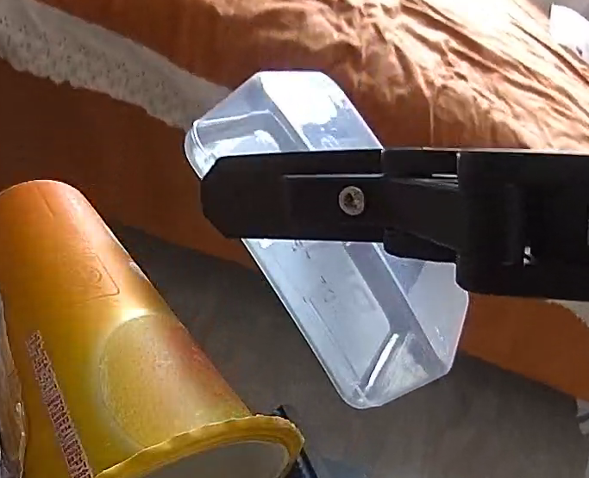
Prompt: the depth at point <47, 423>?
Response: I'd estimate 7.5 centimeters.

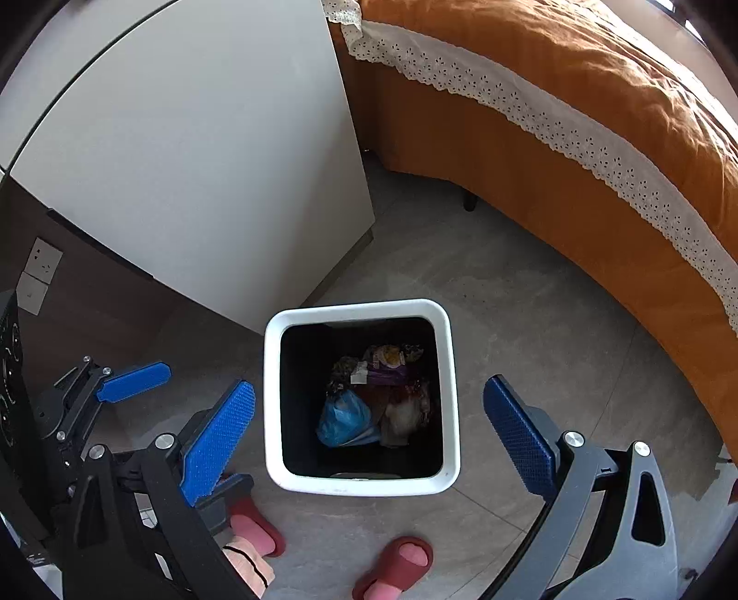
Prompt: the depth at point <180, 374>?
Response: I'd estimate 63.2 centimeters.

